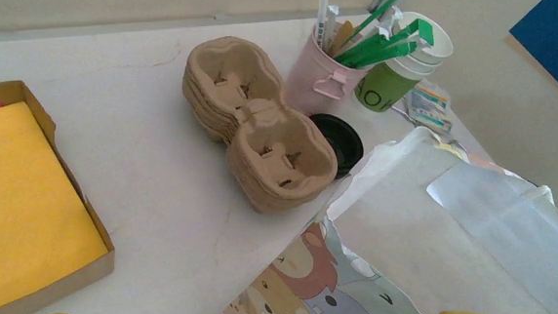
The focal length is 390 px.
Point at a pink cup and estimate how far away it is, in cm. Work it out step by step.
Location: (318, 83)
Edges: (295, 63), (343, 97)
Size in the image = sqrt((343 - 295)**2 + (97 - 63)**2) = 59 px
Real size ~ 7.9 cm
Depth = focal length * real size / size in the image = 390 * 7.9 / 59 = 52.2 cm
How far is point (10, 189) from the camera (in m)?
0.358
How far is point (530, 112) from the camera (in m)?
0.667
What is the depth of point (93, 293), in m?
0.357
